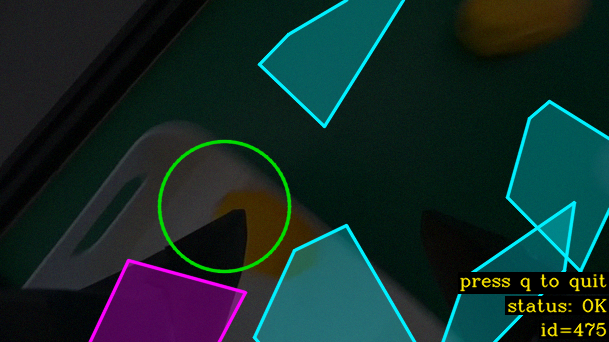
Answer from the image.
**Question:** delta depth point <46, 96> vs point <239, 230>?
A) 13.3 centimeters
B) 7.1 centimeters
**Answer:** A)

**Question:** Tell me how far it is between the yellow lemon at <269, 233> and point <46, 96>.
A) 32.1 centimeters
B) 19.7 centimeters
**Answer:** B)

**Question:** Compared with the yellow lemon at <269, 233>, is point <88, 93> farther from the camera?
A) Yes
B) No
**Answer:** A)

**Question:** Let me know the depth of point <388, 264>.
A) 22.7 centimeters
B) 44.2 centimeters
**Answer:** A)

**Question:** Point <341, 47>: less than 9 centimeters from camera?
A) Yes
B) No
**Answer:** B)

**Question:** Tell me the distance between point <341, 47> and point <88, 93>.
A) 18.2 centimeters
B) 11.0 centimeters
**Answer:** A)

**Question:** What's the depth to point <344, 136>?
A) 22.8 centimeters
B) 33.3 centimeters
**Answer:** A)

